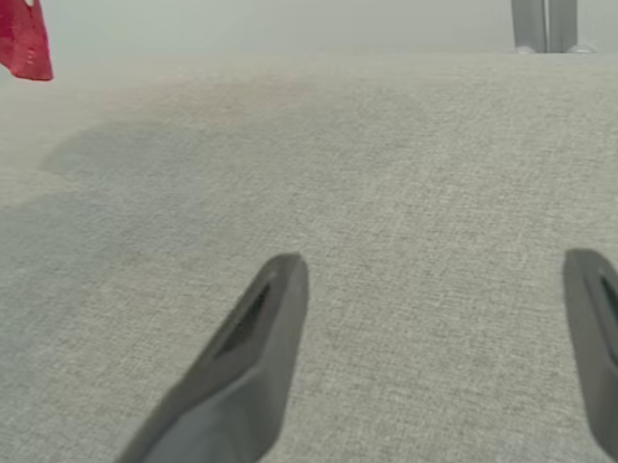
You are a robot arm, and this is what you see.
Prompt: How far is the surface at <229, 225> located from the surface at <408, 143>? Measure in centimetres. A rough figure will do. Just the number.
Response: 10

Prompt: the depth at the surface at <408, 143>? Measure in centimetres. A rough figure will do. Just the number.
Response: 32

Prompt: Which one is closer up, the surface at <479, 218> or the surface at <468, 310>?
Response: surface at <468, 310>

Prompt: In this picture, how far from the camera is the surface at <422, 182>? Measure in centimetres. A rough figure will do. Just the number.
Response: 29

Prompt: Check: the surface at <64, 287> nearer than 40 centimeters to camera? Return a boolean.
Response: True

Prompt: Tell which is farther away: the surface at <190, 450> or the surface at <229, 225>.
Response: surface at <229, 225>

